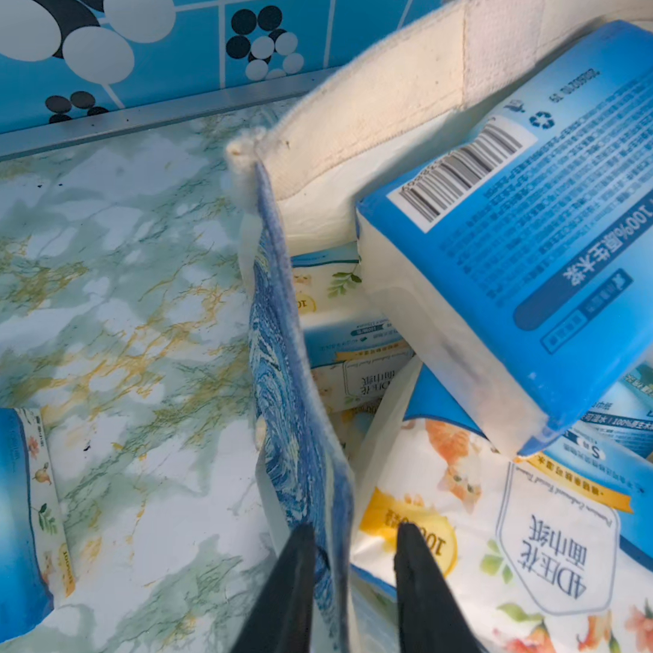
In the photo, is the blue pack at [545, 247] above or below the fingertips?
above
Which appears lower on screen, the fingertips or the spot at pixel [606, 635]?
the spot at pixel [606, 635]
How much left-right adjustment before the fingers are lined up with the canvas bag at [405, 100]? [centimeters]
1.8 centimetres right
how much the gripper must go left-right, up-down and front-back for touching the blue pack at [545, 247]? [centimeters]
5.9 centimetres right, 5.1 centimetres up, 5.4 centimetres forward
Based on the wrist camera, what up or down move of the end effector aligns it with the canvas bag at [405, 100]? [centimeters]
8.8 centimetres up
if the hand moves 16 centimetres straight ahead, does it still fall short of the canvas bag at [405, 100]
no
